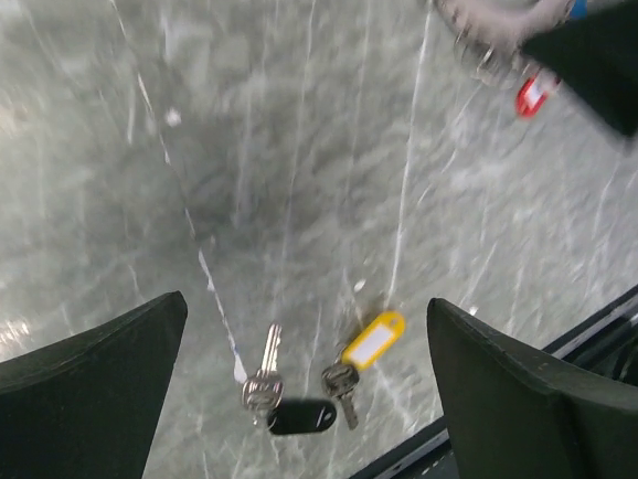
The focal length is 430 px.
Prompt: What distance is pixel (x=513, y=235) from the camera at? Answer in a sentence.
Response: The depth is 12.9 in.

Prompt: Along the viewing direction, how far away is the black tag located at (x=301, y=416)? Tell me briefly.
Response: Roughly 10.4 in from the viewpoint.

Prompt: depth of pixel (x=454, y=179) relative to pixel (x=156, y=45), how much more
Answer in a sentence.
Response: My estimate is 3.7 in.

Prompt: dist the black tag located at (x=301, y=416) to the yellow tag located at (x=374, y=338)? Tell me briefly.
Response: Roughly 2.6 in.

Prompt: Which is the more distant of pixel (x=539, y=447) and the yellow tag located at (x=374, y=338)? Answer in a sentence.
Response: The more distant is the yellow tag located at (x=374, y=338).

